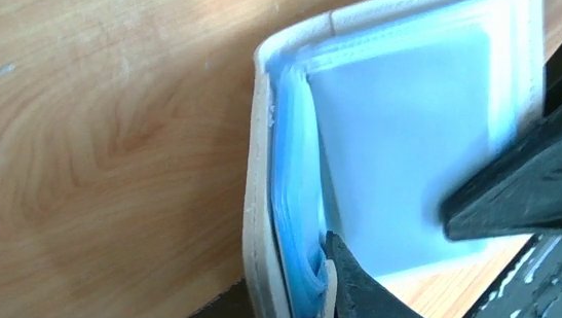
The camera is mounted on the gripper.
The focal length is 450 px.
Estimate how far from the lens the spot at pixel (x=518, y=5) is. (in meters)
0.117m

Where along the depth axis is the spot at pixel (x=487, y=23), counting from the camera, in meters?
0.119m

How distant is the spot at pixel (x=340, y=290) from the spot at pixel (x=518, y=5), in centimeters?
9.0cm

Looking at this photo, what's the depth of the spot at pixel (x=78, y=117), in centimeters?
10.9cm

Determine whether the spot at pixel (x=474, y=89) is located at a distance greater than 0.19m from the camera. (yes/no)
no

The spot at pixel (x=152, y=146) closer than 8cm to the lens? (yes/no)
no

